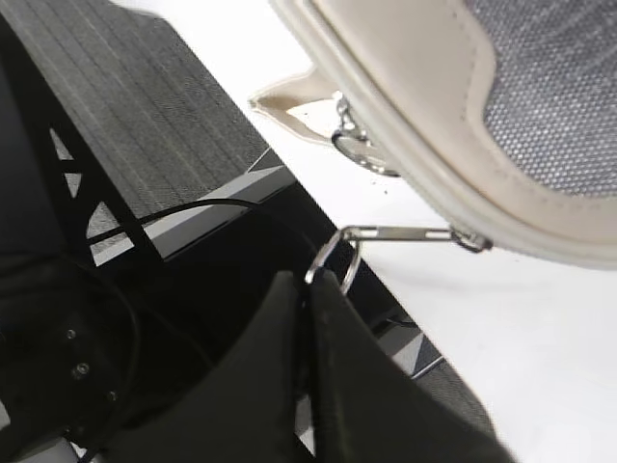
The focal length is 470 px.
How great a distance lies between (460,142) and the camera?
127 millimetres

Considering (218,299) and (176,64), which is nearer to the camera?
(218,299)

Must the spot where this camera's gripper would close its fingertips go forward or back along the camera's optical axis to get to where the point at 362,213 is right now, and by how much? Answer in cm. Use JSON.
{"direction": "forward", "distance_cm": 14.5}

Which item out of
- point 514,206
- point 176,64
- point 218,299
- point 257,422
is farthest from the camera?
point 176,64

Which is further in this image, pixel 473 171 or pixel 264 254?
pixel 264 254

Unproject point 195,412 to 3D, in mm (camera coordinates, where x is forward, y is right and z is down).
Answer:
(66, -16, 27)

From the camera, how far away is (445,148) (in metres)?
0.129

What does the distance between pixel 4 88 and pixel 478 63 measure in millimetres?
387

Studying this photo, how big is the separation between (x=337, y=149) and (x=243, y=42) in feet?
0.321

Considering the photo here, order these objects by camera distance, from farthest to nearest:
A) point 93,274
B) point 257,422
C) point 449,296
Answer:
1. point 93,274
2. point 449,296
3. point 257,422

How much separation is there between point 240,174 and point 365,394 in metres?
1.260

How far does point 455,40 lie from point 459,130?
26 mm

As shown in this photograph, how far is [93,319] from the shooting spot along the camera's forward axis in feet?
1.080

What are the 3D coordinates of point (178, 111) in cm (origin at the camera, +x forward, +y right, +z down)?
(138.3, -38.4, -29.9)

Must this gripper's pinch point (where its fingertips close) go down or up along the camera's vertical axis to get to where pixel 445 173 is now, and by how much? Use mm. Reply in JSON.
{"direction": "up", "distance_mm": 36}

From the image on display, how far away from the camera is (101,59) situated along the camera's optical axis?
1.494m

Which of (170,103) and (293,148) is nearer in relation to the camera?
(293,148)

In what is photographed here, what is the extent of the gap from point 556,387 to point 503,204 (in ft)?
0.522

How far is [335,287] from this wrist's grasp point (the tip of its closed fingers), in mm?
17

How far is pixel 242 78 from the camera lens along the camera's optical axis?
29.8cm

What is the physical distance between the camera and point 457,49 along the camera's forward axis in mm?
131

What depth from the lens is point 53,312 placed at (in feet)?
1.050

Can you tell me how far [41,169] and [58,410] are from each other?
205mm

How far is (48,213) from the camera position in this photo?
40.7 cm

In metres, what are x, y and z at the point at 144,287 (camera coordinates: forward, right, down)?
(0.509, -0.179, 0.079)

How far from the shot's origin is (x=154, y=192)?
1451 mm

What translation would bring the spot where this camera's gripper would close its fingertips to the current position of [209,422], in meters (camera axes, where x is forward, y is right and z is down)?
(-0.058, -0.012, 0.002)
